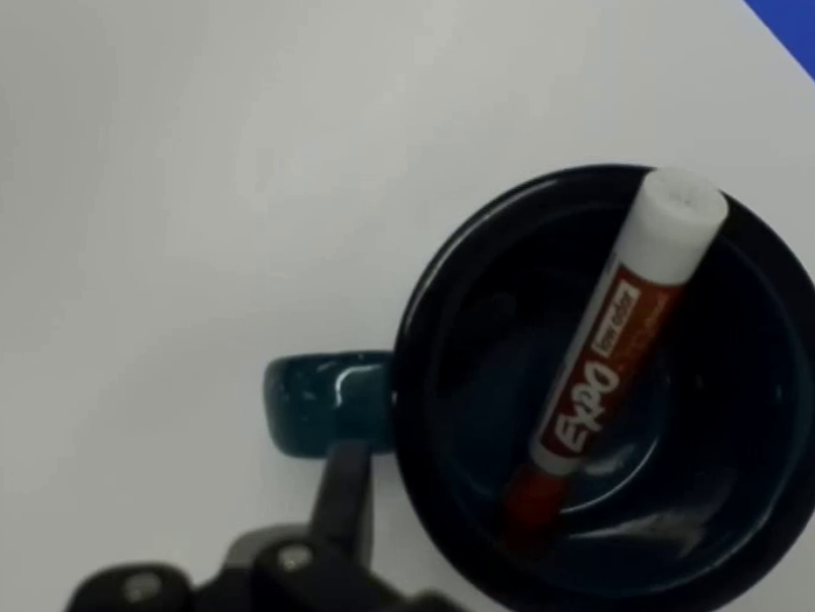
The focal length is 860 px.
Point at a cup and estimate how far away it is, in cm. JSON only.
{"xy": [695, 487], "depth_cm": 21.6}
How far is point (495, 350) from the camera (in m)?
0.23
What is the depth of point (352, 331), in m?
0.28
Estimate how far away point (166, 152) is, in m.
0.27
